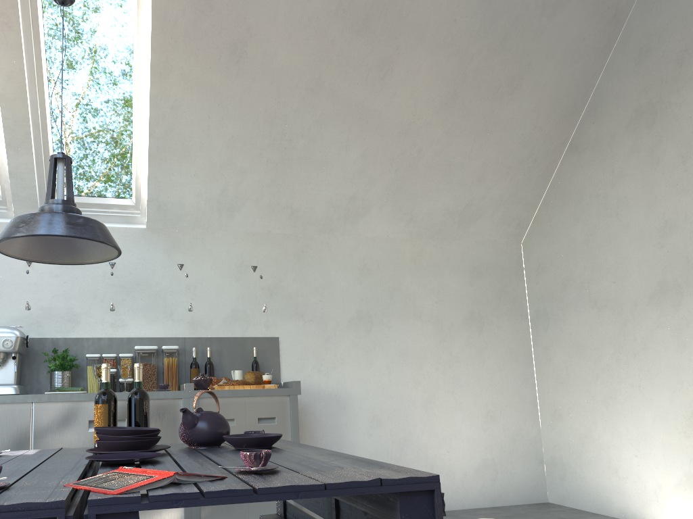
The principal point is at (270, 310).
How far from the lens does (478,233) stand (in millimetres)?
5411

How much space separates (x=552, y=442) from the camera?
518 cm

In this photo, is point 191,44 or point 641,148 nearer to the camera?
point 191,44

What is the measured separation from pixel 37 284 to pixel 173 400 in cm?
142

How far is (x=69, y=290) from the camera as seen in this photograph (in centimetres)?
451

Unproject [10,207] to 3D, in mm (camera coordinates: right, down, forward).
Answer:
(-1991, -778, 4502)

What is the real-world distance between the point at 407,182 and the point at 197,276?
6.27 feet

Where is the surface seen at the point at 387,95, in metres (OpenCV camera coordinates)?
(0.87, -1.60, 4.42)

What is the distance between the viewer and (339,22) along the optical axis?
4036 mm

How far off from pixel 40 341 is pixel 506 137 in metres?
4.03

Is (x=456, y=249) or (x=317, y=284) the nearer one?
(x=317, y=284)

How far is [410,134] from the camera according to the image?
4.66 metres

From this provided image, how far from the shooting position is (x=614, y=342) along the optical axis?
452 cm

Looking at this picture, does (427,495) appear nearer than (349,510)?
Yes

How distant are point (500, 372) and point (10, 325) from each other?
13.5 feet

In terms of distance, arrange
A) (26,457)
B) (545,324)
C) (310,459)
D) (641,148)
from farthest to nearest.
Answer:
(545,324)
(641,148)
(26,457)
(310,459)

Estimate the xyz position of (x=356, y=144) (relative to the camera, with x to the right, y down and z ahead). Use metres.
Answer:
(0.66, -1.29, 4.63)

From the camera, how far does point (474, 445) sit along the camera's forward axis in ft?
16.9

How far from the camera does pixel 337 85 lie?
4.30m

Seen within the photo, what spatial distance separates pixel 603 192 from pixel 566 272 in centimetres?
72

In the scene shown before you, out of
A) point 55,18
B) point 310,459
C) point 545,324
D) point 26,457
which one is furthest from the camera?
point 545,324

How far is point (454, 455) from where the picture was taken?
5.08 m

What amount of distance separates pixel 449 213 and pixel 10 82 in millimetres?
3579
